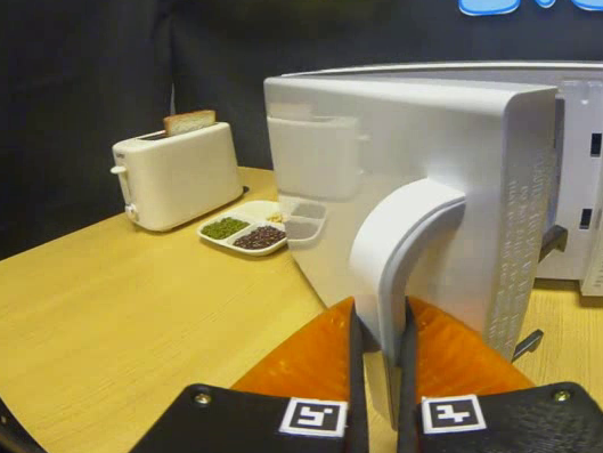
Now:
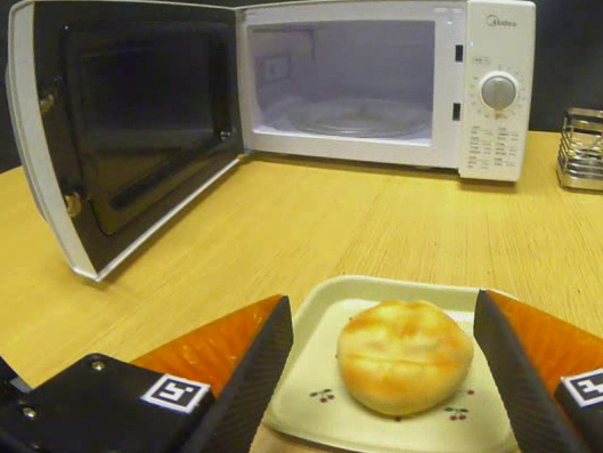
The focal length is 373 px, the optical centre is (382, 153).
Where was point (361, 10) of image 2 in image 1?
[460, 79]
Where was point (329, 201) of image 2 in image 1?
hidden
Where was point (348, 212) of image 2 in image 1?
hidden
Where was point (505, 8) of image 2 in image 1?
out of view
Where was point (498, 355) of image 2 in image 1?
on the gripper
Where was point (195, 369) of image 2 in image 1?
on the gripper
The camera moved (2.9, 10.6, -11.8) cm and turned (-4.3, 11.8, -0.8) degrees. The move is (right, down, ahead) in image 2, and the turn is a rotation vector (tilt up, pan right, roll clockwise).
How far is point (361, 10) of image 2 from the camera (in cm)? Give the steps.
Same point in image 1: (460, 79)
Lens distortion: too large to triangulate
Depth ≈ 42.7 cm
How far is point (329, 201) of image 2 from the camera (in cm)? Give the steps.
Same point in image 1: hidden, so can't triangulate
Depth ≈ 42.4 cm
